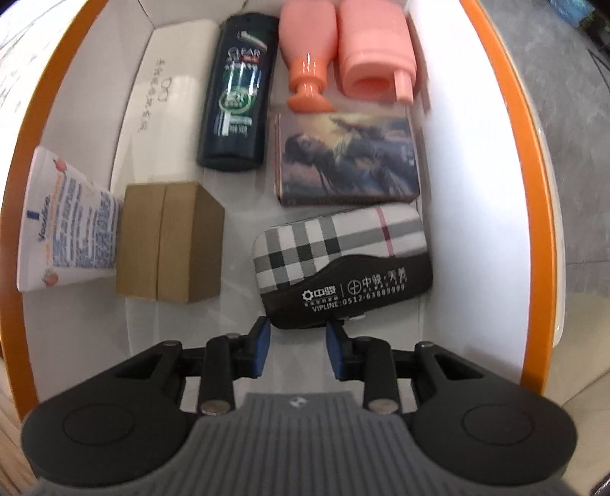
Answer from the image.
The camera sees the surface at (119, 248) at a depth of 127 millimeters.
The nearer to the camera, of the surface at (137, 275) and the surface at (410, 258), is the surface at (137, 275).
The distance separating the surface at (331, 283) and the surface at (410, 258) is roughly 51 millimeters.
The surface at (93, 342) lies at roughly 140 millimeters from the camera.
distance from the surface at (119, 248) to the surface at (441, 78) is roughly 209 millimeters
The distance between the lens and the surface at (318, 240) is 164 millimeters.
